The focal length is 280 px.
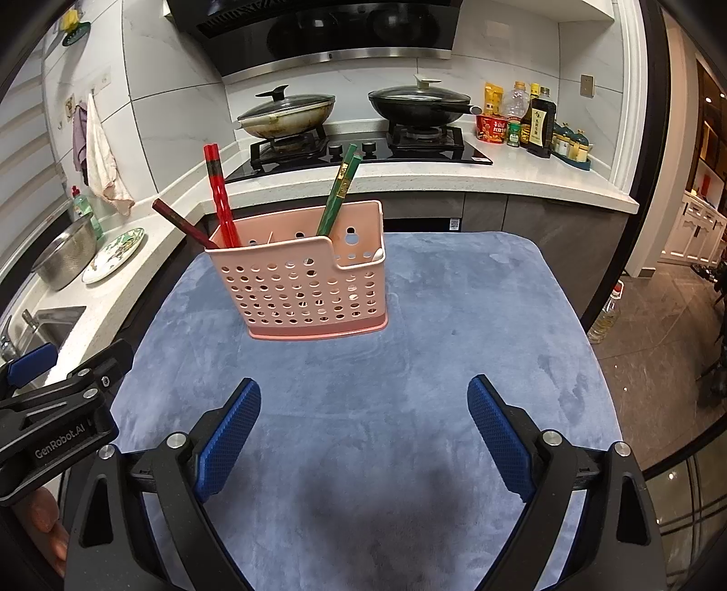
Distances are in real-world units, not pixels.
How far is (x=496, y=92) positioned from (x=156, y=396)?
1.368m

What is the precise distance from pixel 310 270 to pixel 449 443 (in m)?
0.223

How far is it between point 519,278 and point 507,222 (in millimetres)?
349

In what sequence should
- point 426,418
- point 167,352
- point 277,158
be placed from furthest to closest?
point 277,158
point 167,352
point 426,418

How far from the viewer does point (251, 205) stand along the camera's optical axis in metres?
0.627

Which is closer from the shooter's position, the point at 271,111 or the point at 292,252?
the point at 292,252

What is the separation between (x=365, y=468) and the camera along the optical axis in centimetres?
23.7

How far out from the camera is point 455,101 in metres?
0.608

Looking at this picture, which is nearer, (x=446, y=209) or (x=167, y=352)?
(x=167, y=352)

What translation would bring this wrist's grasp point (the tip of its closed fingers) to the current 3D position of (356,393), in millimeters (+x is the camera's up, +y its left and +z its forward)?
(-59, 11, 164)

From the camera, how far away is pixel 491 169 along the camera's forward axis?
0.610 metres

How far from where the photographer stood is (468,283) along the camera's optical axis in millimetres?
397

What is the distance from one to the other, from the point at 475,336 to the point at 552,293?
0.167m

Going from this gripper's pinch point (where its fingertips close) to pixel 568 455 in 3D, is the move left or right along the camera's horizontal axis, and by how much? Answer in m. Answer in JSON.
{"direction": "right", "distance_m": 0.060}

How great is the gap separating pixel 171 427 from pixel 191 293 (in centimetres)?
25.1

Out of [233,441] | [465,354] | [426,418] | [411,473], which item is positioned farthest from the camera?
[465,354]

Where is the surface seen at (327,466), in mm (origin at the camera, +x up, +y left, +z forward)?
(-155, 37, 240)

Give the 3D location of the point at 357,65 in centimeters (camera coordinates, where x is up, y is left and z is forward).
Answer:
(92.5, 2.9, 79.2)

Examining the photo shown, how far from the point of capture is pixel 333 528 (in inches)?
7.69

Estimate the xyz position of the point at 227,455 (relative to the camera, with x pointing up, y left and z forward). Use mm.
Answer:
(-52, 48, 79)

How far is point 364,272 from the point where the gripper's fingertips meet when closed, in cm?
16.9

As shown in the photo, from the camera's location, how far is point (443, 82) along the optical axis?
2.703 feet

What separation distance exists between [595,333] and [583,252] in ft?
2.237

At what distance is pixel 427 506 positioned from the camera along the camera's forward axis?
204mm

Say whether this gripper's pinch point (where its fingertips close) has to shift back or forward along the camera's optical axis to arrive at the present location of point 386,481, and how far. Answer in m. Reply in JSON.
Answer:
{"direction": "forward", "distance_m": 0.097}

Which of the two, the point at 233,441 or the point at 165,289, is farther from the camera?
the point at 165,289

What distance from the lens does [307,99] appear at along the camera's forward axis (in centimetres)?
66.3
